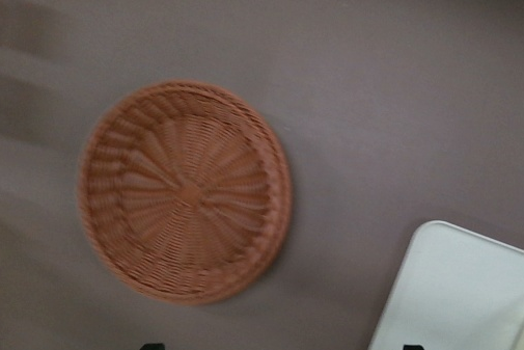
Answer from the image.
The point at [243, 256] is 1 inch above the table.
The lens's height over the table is 22 inches.
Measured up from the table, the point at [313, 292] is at 0 inches.
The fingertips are 16 inches off the table.
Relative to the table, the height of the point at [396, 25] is 0 inches.
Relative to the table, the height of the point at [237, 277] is 2 inches.
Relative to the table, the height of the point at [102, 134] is 2 inches.
